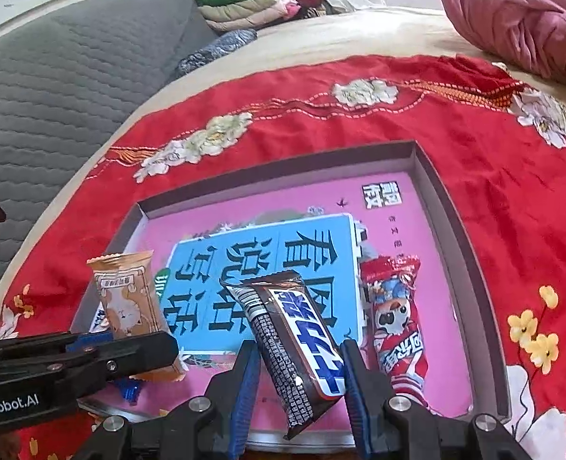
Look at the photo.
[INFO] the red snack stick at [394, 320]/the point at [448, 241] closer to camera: the red snack stick at [394, 320]
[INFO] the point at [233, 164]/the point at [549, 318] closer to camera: the point at [549, 318]
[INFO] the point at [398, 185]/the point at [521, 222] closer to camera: the point at [521, 222]
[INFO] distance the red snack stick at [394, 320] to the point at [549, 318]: 11.2cm
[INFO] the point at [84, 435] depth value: 14.6cm
